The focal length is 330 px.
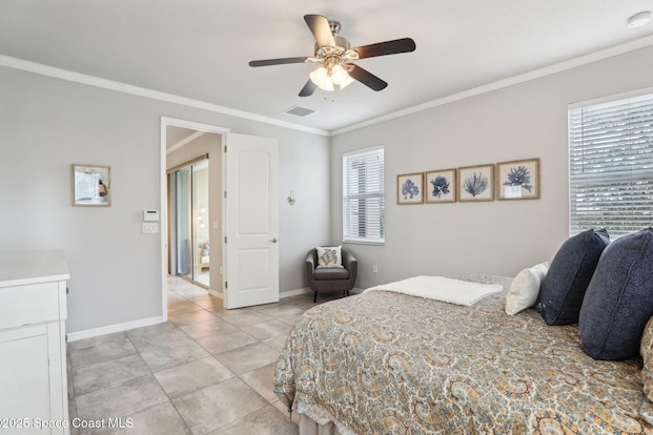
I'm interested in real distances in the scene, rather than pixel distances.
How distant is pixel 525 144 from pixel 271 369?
3.20 metres

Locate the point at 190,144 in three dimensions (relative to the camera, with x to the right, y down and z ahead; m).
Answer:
(-2.36, -1.27, 5.74)

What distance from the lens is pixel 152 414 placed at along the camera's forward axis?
2046mm

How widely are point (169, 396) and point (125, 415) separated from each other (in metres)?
0.27

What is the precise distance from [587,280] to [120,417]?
8.78ft

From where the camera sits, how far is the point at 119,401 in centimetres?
218

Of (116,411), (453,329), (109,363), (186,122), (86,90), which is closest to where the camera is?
(453,329)

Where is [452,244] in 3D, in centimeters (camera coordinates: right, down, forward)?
(150, 32, 390)

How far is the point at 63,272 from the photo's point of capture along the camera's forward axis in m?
1.51

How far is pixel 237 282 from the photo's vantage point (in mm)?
4365

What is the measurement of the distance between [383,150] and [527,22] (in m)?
2.46

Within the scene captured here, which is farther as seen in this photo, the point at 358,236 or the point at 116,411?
the point at 358,236

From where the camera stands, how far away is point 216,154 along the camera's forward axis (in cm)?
495

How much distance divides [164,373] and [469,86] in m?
4.02

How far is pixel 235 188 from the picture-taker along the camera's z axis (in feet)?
14.4

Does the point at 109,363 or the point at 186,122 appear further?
the point at 186,122

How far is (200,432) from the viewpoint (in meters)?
1.88

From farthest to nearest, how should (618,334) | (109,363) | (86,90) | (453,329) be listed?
(86,90) → (109,363) → (453,329) → (618,334)

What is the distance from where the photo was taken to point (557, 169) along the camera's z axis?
10.1 ft

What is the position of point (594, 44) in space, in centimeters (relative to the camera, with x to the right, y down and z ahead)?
(222, -143, 272)

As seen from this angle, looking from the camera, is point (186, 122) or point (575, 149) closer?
point (575, 149)

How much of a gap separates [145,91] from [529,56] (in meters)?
3.90

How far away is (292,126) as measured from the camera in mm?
5039
